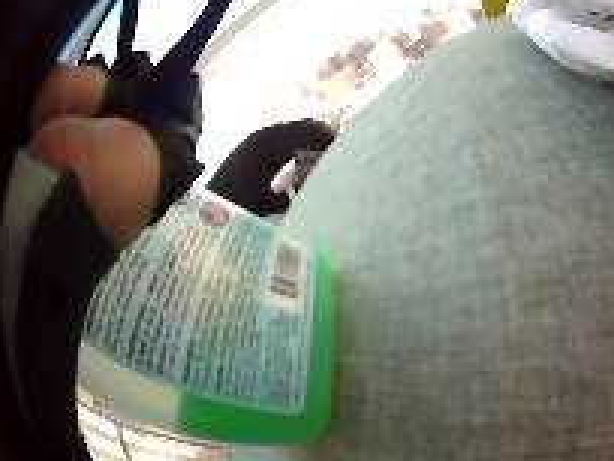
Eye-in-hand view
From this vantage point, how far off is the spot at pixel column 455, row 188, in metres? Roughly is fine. 0.09
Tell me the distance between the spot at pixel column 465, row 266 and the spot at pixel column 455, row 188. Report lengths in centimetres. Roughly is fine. 4
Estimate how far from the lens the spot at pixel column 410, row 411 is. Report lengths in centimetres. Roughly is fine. 6
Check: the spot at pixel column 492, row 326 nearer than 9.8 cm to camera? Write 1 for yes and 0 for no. 1
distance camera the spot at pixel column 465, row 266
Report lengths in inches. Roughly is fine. 3
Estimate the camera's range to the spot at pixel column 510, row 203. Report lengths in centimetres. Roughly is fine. 6
